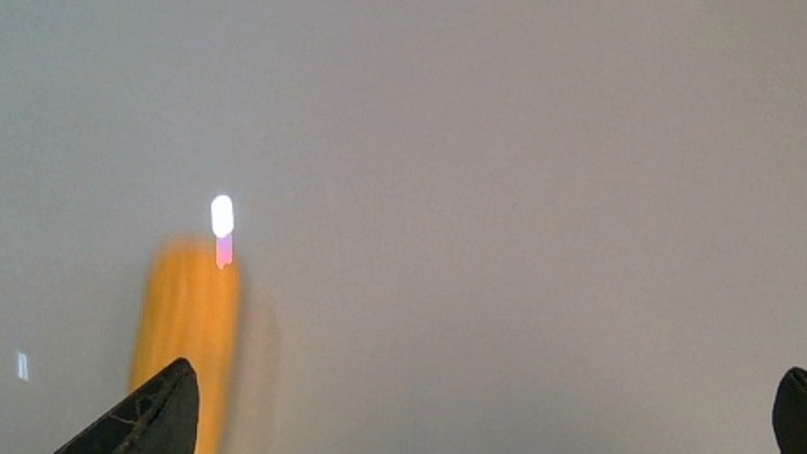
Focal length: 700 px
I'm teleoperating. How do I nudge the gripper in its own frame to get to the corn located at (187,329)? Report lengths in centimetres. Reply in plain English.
In the gripper frame, the offset from the fingertips to the corn located at (187,329) is 11.7 centimeters to the left, 12.6 centimeters down and 17.4 centimeters forward.
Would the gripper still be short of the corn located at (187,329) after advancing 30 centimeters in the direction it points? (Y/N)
N
